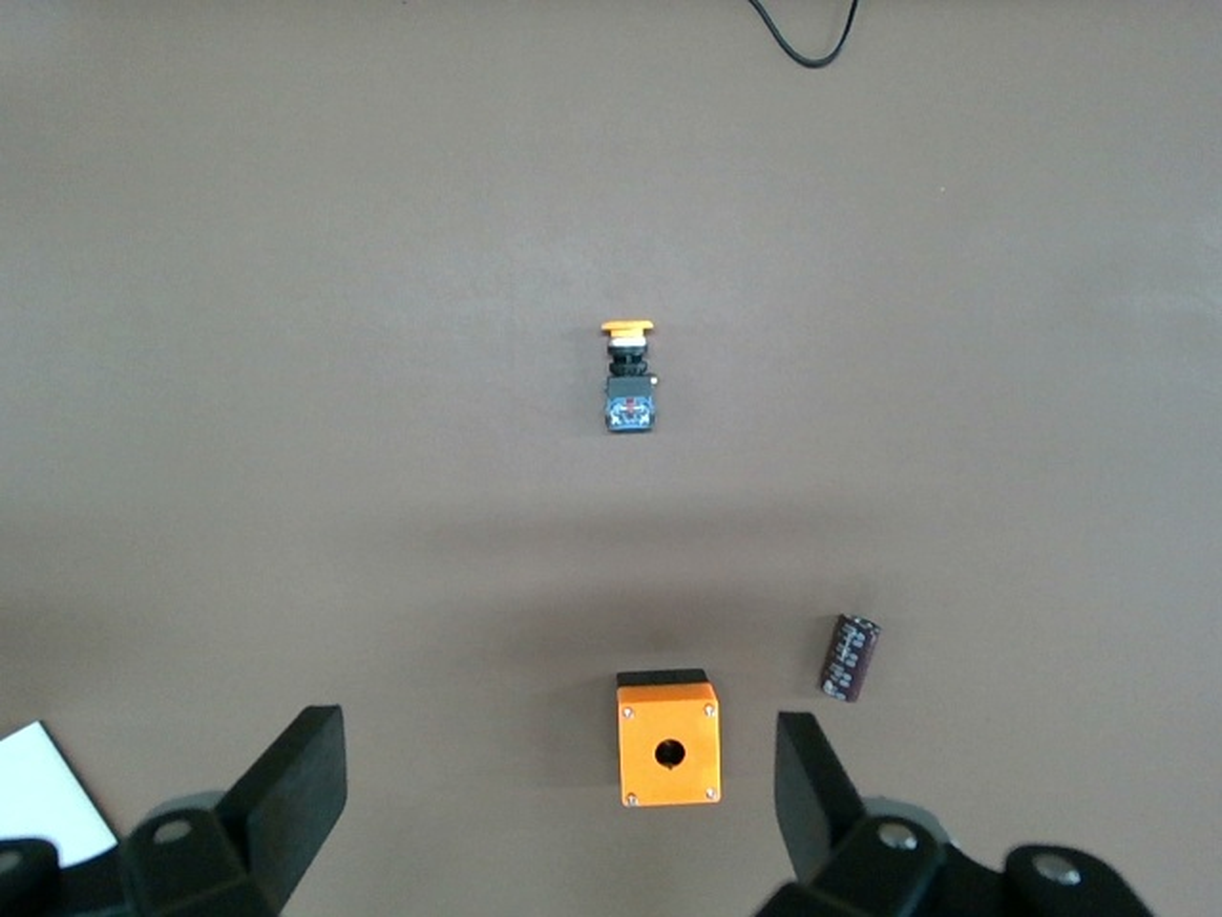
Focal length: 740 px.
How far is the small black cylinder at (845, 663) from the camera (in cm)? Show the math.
Real size ≈ 6.5 cm
Edges: (834, 698), (860, 618)
Size in pixels = √((860 - 834)² + (698 - 618)²) = 84 px
Depth = focal length · real size / size in pixels = 740 · 6.5 / 84 = 57.3 cm
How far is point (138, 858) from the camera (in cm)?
10.0
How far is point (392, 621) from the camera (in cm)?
57.8
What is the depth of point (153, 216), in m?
0.547
